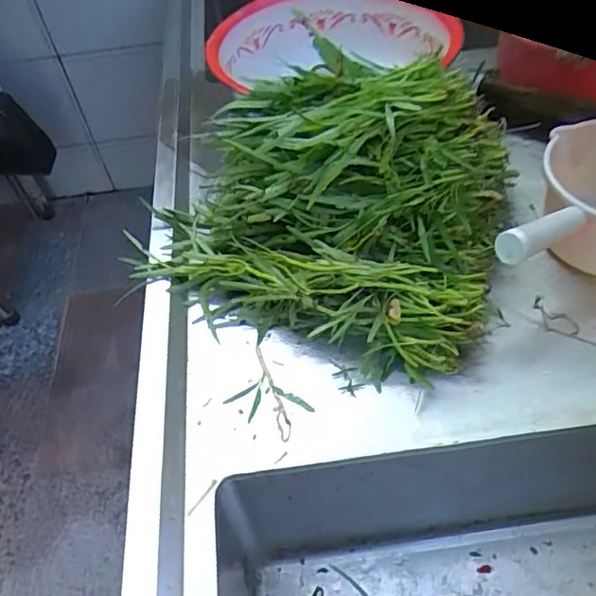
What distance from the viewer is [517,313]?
26.14 inches

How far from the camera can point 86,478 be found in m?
1.387

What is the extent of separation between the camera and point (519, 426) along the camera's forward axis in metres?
0.563

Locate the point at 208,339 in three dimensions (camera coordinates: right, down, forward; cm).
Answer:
(-10.5, 4.8, 66.5)

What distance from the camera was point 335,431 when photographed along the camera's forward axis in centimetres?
57.5

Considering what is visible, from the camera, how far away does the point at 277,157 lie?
64.7 centimetres

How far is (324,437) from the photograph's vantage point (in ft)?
1.879

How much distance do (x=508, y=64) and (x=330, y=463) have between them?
0.645 metres

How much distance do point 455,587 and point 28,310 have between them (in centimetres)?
147.7

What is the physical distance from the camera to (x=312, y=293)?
601 millimetres

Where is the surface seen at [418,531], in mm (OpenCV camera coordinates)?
(161, 310, 754)

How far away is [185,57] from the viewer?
3.884ft

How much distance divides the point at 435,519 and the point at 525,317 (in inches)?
11.66

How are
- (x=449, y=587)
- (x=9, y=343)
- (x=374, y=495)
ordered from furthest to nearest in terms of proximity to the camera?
1. (x=9, y=343)
2. (x=449, y=587)
3. (x=374, y=495)

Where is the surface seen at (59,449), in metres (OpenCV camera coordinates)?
(-0.606, 0.385, 1.437)

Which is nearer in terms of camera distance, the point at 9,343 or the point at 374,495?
the point at 374,495

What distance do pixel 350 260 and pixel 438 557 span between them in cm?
43.2

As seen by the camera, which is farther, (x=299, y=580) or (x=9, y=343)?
(x=9, y=343)

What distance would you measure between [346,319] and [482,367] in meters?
0.168

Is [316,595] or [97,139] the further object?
[97,139]

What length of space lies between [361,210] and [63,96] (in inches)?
61.50

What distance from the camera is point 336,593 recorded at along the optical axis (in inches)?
28.92

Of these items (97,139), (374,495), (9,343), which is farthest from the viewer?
(97,139)
